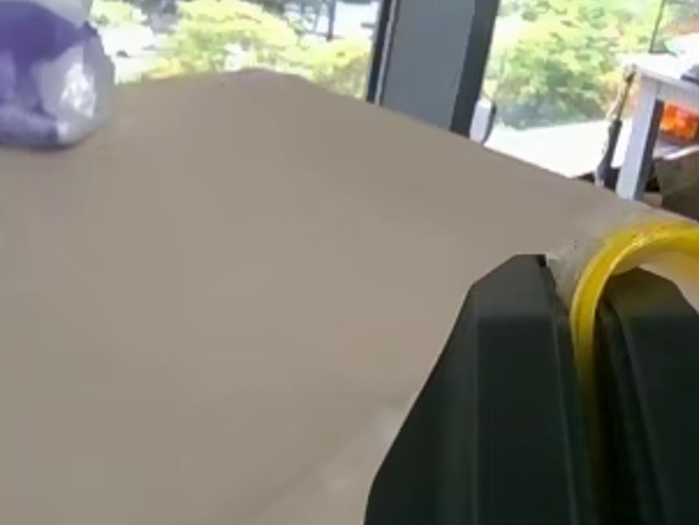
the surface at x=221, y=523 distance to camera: 26.6 centimeters
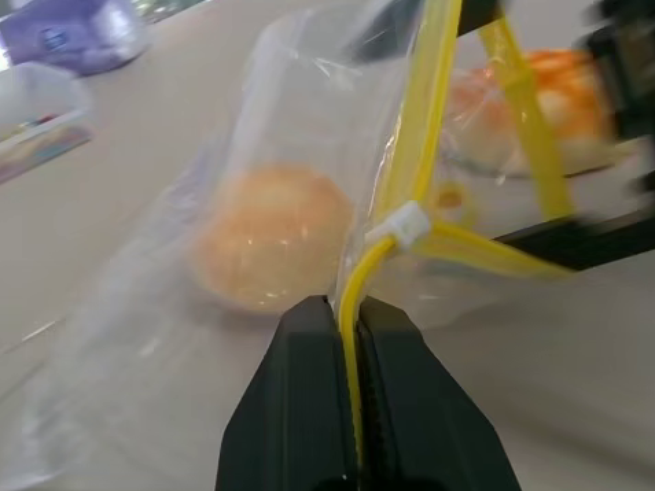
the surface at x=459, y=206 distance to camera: 20.6 centimeters
